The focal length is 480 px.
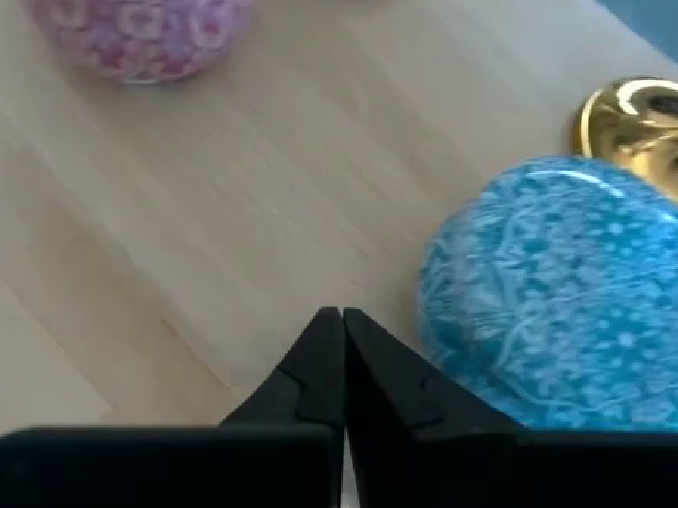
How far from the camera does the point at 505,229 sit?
106mm

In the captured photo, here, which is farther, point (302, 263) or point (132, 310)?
point (132, 310)

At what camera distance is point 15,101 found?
124mm

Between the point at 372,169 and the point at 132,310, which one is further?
the point at 132,310

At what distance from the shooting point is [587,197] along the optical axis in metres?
0.110

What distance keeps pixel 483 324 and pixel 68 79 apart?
128mm

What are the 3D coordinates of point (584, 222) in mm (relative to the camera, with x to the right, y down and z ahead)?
(52, -7, 107)

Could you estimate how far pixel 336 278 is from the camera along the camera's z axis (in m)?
0.130

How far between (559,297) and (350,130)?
7.8cm

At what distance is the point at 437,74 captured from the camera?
163 millimetres

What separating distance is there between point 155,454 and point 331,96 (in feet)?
0.437

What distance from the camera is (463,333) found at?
0.337 feet

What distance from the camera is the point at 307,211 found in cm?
13.4

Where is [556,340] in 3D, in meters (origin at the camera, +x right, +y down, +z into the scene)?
(0.042, 0.017, 0.097)

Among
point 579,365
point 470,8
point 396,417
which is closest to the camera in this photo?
point 396,417

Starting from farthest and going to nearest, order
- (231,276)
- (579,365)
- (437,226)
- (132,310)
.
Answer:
(132,310) → (437,226) → (231,276) → (579,365)

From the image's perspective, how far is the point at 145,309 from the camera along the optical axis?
0.831ft

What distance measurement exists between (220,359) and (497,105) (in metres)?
0.122

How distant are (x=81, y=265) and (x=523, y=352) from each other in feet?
0.773

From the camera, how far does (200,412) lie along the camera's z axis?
24.3cm

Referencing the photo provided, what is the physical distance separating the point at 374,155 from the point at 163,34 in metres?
0.067

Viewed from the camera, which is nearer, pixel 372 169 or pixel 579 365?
pixel 579 365

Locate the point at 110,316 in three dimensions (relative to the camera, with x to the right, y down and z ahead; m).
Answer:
(-0.122, 0.034, 0.247)
